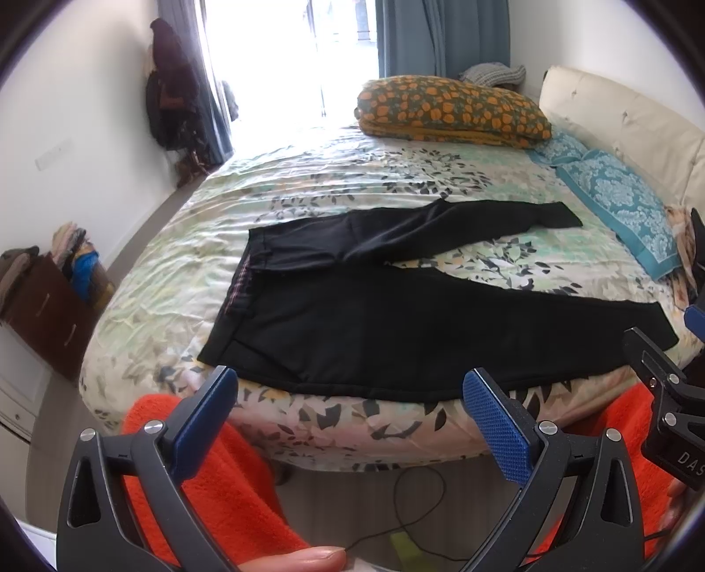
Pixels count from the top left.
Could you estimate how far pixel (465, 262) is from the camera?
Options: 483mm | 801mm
483mm
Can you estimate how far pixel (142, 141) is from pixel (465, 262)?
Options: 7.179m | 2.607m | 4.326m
2.607m
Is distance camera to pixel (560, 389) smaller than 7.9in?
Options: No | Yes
No
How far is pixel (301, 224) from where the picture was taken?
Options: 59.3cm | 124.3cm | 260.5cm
59.3cm
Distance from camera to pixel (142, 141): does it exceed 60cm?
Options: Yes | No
Yes
